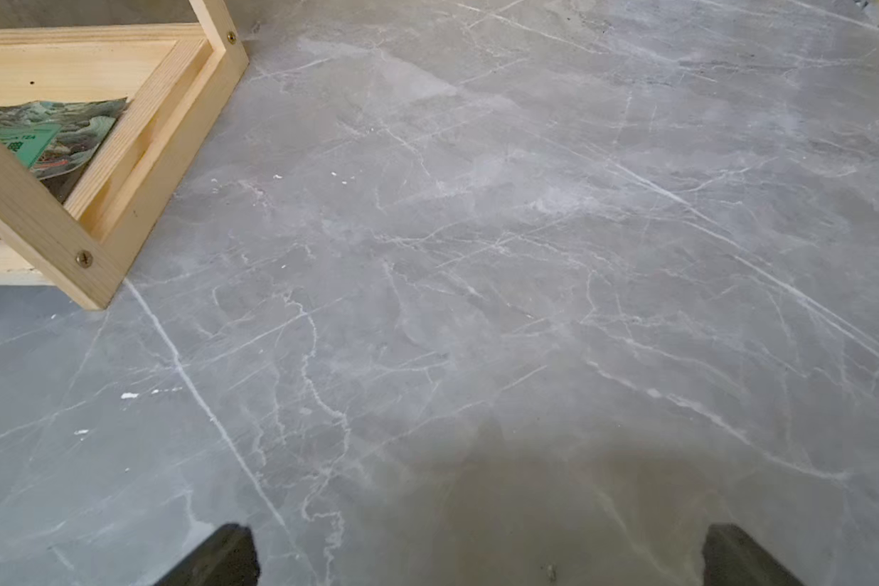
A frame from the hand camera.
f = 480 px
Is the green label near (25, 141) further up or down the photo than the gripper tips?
up

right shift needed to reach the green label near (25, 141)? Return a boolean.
false

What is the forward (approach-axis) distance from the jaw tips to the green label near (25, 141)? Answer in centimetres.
16.9

